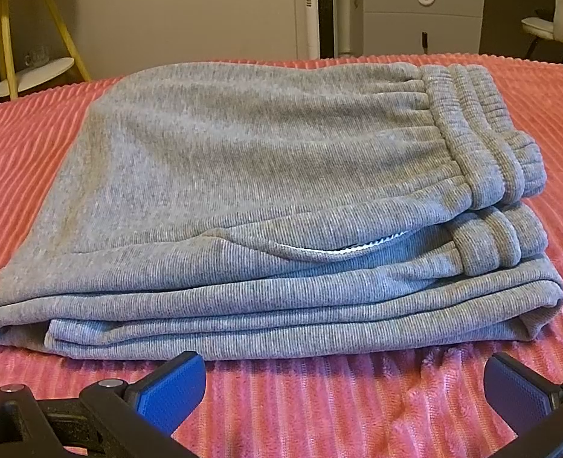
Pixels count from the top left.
Operator: Based on this photo, what's the distance between the surface at (98, 365) and the surface at (176, 92), in meters? Number only.
Robot: 0.219
Operator: how much farther is the surface at (176, 92) compared to the surface at (450, 213)
Give it in meters. Number only.
Robot: 0.129
Operator: Tell me the distance from the viewpoint to the surface at (98, 365). Give it in meters. Number only.
Robot: 0.232
Operator: How much distance separates the camera from the surface at (511, 197), in meters? Number only.
Robot: 0.221
